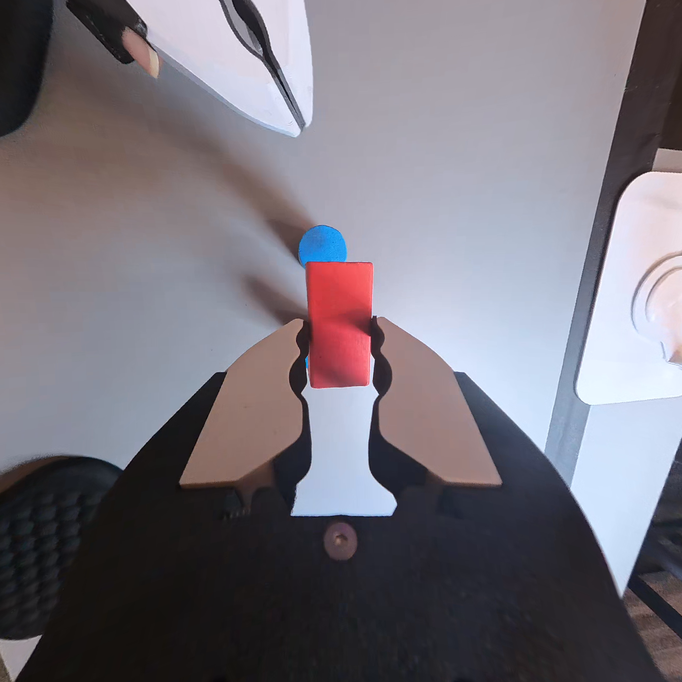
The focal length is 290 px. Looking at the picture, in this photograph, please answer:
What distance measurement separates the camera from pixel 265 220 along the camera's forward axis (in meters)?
0.218

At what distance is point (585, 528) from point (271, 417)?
0.233 ft

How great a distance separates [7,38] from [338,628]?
301mm

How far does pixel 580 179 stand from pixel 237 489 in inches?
13.52

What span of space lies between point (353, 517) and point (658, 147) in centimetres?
39.6

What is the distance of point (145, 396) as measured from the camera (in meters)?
0.237

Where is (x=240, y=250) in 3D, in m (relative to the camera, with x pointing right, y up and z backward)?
(-0.077, 0.069, -0.221)

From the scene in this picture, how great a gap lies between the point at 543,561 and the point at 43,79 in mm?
323

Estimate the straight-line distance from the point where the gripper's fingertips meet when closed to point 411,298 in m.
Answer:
0.128

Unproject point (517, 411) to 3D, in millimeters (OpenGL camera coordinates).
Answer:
(187, -74, -303)

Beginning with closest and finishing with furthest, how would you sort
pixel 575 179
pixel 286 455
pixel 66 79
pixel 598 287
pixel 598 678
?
pixel 598 678 < pixel 286 455 < pixel 66 79 < pixel 575 179 < pixel 598 287

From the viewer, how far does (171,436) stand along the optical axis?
0.073 m

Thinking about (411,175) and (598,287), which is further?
(598,287)

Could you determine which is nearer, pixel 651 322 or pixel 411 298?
pixel 411 298

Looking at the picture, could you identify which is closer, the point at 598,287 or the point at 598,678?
the point at 598,678

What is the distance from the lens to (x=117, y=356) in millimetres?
226

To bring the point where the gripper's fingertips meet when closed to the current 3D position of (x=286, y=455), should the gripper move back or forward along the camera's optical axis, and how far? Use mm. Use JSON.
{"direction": "back", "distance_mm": 76}

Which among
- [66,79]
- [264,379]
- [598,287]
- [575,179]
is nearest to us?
[264,379]

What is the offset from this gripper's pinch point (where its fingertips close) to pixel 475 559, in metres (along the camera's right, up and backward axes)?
(0.022, -0.044, 0.097)

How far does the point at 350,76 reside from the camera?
0.202 m

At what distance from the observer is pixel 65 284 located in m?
0.207

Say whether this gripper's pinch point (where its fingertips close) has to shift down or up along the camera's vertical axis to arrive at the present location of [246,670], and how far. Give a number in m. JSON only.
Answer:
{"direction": "down", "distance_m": 0.051}

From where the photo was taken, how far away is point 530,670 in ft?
0.122

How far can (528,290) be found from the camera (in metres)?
0.268

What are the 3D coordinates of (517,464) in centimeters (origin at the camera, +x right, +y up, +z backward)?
(4.1, -2.8, -6.6)

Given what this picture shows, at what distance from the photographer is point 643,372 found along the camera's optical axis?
0.312 m

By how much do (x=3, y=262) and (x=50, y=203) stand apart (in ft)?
0.176
